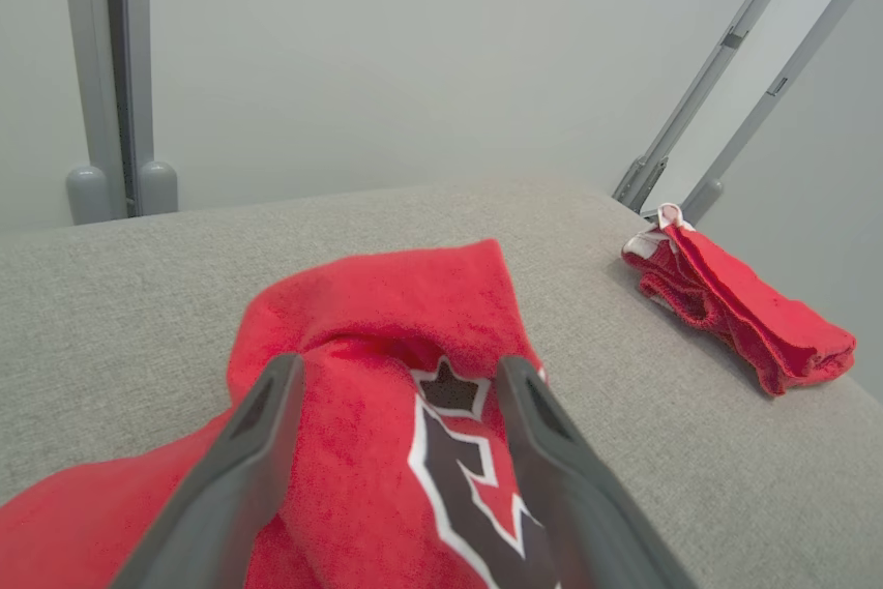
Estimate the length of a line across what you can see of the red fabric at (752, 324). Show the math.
Actual span ≈ 16.6 cm
Edges: (651, 256), (831, 378)
Apparent span = √((831 - 651)² + (378 - 256)²) = 217 px
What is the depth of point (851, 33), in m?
0.72
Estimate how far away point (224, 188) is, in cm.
61.2
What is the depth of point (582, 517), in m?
0.07
